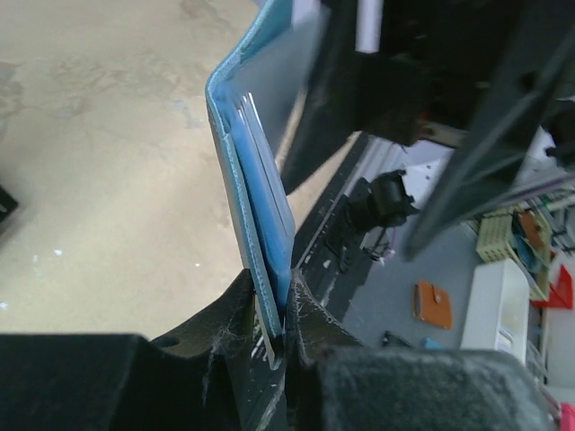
farther of the card holder at pixel 256,225 and pixel 164,373 ... the card holder at pixel 256,225
pixel 214,57 camera distance ... 0.627 m
Distance (the card holder at pixel 256,225, pixel 214,57) ... 0.613 m
nearer the camera, pixel 409,319 or pixel 119,240 ... pixel 119,240
depth reading for pixel 162,191 ... 0.490 m
pixel 185,148/pixel 15,213 closer to camera ... pixel 15,213
